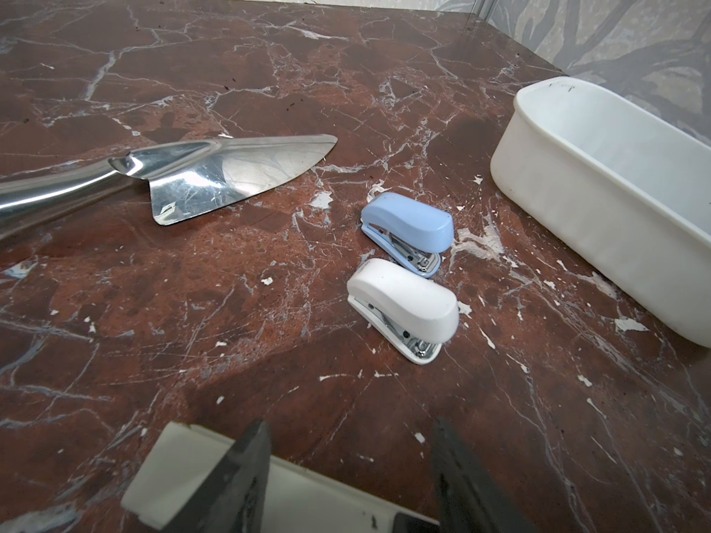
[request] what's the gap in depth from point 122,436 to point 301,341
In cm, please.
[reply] 4.0 cm
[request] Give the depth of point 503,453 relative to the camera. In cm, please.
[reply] 15.4 cm
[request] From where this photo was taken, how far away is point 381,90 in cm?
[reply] 34.8 cm
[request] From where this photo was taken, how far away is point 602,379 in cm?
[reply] 19.2 cm
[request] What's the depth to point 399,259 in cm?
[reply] 20.6 cm
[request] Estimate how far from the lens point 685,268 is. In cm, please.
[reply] 19.8 cm
